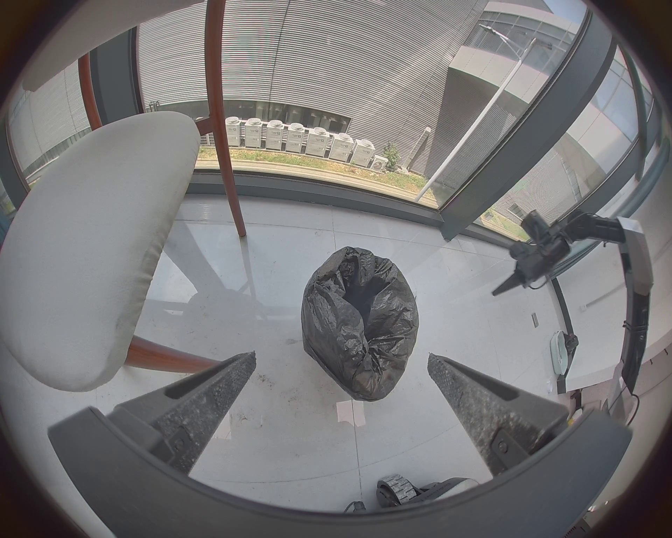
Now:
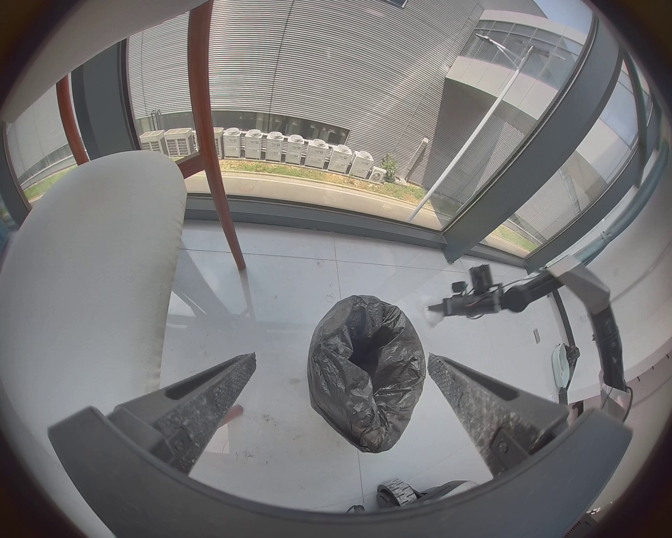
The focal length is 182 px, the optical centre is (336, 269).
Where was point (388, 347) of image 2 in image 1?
[380, 295]
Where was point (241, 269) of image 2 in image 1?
[242, 236]
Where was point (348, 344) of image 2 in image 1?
[340, 286]
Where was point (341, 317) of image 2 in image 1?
[335, 263]
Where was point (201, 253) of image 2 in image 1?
[204, 223]
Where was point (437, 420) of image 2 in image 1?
[434, 390]
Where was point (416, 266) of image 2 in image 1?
[412, 241]
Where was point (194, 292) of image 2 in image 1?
[196, 257]
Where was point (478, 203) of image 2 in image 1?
[473, 182]
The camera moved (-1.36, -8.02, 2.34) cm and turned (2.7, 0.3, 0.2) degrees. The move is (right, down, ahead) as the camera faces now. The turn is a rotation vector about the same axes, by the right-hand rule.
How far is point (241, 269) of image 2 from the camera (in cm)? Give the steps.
In image 1: (242, 236)
Lens distortion: too large to triangulate
Depth ≈ 54.1 cm
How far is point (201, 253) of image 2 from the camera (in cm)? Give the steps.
In image 1: (204, 223)
Lens distortion: too large to triangulate
Depth ≈ 51.8 cm
